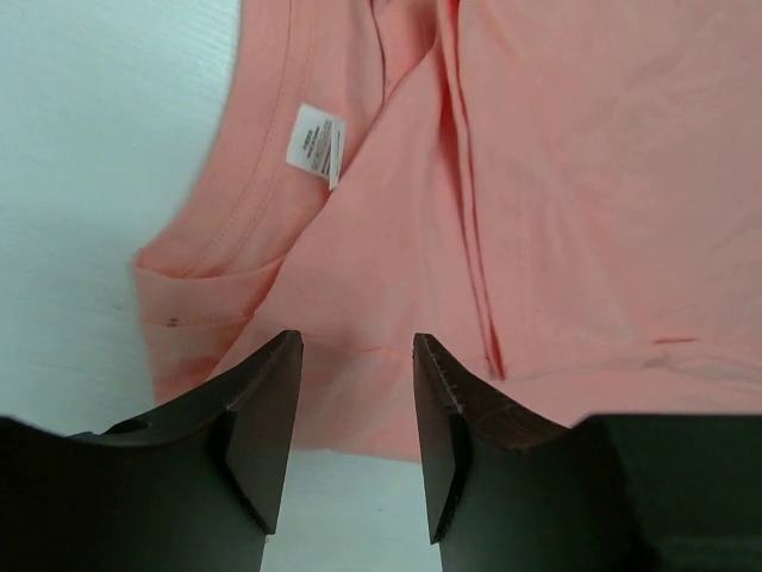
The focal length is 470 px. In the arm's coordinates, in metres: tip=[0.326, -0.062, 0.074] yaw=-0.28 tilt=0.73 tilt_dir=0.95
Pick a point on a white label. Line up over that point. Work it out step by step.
White label: at (316, 148)
Where the gripper would land: (322, 303)
Offset right in the picture ≈ -0.001 m
Offset up in the picture ≈ 0.064 m
Picture right, in the arm's axes = (cos(yaw), sin(yaw)) = (cos(-0.28), sin(-0.28)) = (0.961, -0.276)
Picture up, in the arm's axes = (-sin(yaw), cos(yaw)) = (0.276, 0.961)
Move = offset right × picture right + offset up × picture up = -0.001 × (0.961, -0.276) + 0.064 × (0.276, 0.961) = (0.017, 0.062) m
Target = tip + move = (0.326, -0.062) + (0.017, 0.062) = (0.343, 0.000) m
Distance to move = √(0.017² + 0.062²) = 0.064 m
Lined up already (within 0.02 m)? 0.064 ≥ 0.02, so no
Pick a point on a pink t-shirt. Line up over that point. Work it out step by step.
Pink t-shirt: at (543, 207)
Where the gripper would land: (322, 303)
Offset right in the picture ≈ 0.109 m
Offset up in the picture ≈ 0.040 m
Picture right, in the arm's axes = (cos(yaw), sin(yaw)) = (cos(-0.28), sin(-0.28)) = (0.961, -0.276)
Picture up, in the arm's axes = (-sin(yaw), cos(yaw)) = (0.276, 0.961)
Move = offset right × picture right + offset up × picture up = 0.109 × (0.961, -0.276) + 0.040 × (0.276, 0.961) = (0.116, 0.008) m
Target = tip + move = (0.326, -0.062) + (0.116, 0.008) = (0.442, -0.054) m
Distance to move = √(0.116² + 0.008²) = 0.116 m
Lined up already (within 0.02 m)? 0.116 ≥ 0.02, so no
